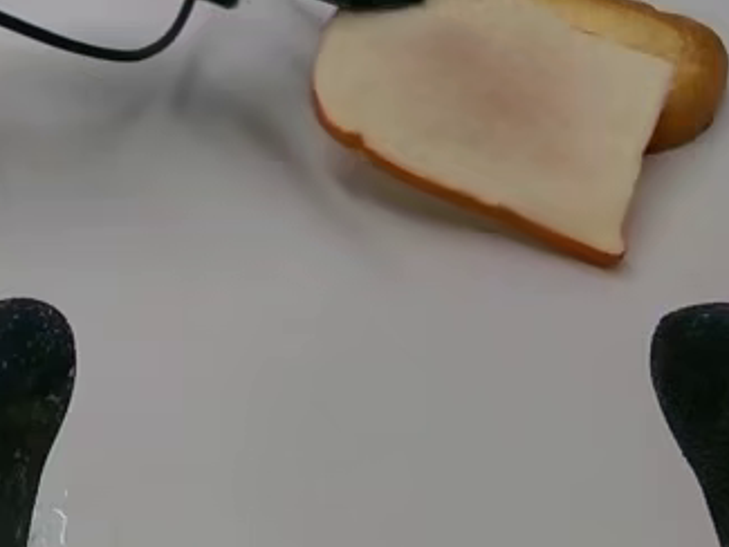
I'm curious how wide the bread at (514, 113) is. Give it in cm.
13.1 centimetres or so.
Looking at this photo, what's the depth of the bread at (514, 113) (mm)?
344 millimetres from the camera.
